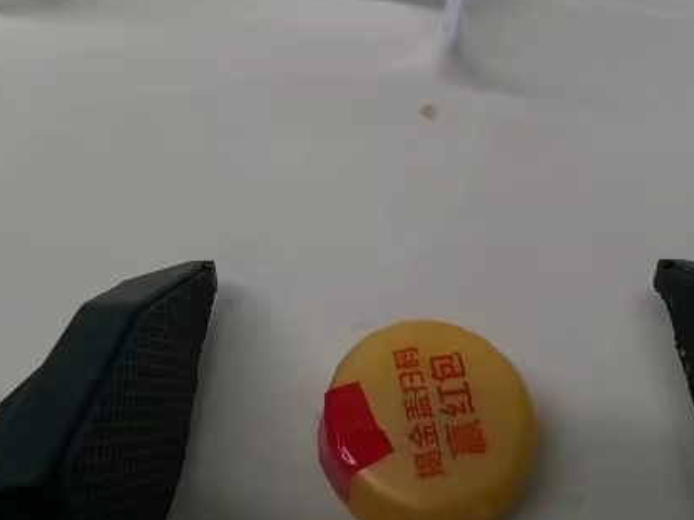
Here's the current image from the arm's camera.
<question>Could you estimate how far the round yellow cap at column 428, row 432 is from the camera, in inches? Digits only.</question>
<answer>3.5</answer>
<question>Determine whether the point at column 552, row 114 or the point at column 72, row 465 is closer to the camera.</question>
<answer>point at column 72, row 465</answer>
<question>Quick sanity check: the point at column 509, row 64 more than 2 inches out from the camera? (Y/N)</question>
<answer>Y</answer>
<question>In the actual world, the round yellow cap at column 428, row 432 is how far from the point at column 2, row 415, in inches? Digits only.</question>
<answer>2.0</answer>
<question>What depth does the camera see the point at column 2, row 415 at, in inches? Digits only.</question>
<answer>2.5</answer>
